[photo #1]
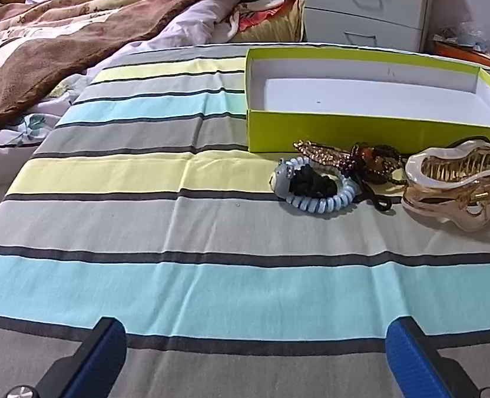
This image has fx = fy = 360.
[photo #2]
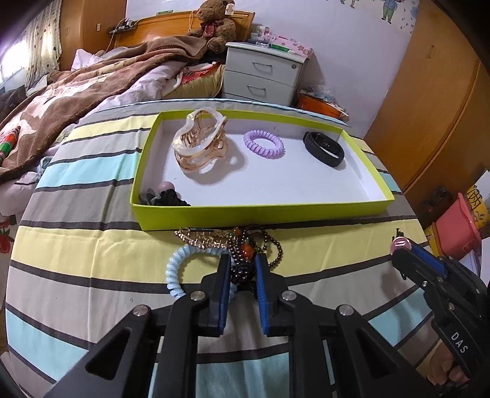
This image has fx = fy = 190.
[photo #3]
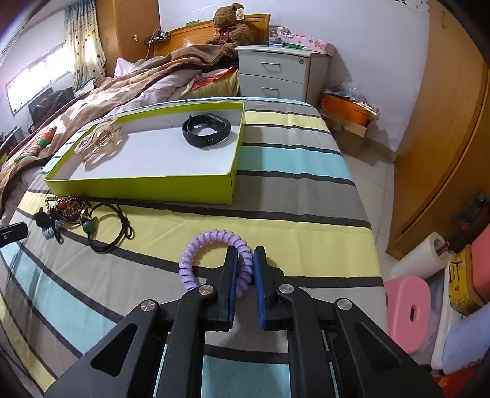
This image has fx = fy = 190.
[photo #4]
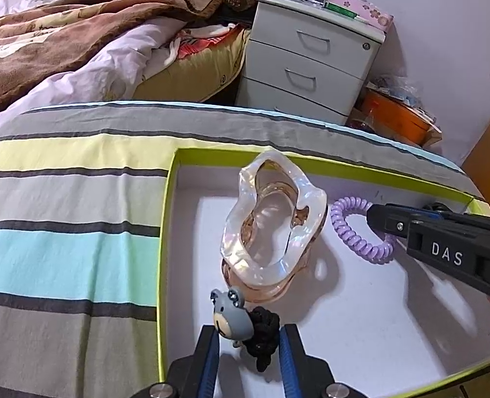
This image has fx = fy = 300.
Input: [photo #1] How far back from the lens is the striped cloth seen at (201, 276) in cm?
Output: I'd say 18.2 cm.
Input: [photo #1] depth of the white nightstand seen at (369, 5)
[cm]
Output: I'd say 93.5 cm.
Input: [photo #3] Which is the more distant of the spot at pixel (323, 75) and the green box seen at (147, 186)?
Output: The spot at pixel (323, 75) is farther.
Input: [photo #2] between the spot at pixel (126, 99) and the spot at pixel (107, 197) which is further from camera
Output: The spot at pixel (126, 99) is the more distant one.
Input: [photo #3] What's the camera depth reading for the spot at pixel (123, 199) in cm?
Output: Looks like 16.1 cm.
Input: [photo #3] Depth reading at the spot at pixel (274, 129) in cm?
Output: Approximately 23.4 cm.
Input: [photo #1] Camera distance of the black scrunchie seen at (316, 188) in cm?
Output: It's roughly 21.2 cm from the lens.
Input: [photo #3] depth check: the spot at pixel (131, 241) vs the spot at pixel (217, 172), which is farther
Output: The spot at pixel (217, 172) is the farther one.
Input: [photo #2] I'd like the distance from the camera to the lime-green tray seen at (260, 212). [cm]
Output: Roughly 13.9 cm from the viewpoint.
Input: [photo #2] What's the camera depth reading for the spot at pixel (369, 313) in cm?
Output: Maybe 12.5 cm.
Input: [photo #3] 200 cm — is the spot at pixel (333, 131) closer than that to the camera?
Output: yes
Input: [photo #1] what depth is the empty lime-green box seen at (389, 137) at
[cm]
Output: I'd estimate 24.7 cm.
